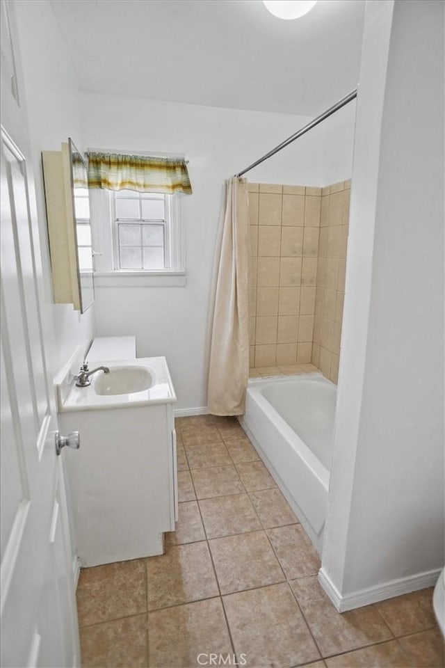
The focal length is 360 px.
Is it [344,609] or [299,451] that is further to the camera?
[299,451]

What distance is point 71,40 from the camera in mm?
1930

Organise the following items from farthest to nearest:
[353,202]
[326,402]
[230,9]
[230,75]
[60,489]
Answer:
[326,402]
[230,75]
[230,9]
[353,202]
[60,489]

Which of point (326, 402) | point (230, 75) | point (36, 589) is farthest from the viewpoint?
point (326, 402)

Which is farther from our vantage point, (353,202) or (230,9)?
(230,9)

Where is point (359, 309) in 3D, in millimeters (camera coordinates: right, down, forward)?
(489, -85, 1278)

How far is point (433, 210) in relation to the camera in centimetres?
120

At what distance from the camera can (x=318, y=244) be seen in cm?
314

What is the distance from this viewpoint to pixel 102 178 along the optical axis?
2561 mm

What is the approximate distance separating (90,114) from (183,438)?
246 cm

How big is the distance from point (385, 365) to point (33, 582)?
1177mm

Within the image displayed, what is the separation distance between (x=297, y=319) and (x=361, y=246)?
2.03 metres

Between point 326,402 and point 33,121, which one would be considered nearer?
point 33,121

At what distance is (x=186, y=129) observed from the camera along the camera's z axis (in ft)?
8.90

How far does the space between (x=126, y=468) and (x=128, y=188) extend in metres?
1.96

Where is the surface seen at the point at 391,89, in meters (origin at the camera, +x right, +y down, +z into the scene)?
(0.52, -0.75, 1.10)

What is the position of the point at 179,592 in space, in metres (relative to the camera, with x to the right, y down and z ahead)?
(-0.19, 1.13, 1.56)

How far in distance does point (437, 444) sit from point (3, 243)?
1587 mm

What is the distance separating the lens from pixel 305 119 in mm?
2910

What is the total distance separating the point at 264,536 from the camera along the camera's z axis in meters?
1.87

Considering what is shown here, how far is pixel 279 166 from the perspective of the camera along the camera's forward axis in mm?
2943

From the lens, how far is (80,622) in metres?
1.44

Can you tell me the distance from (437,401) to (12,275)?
145 centimetres
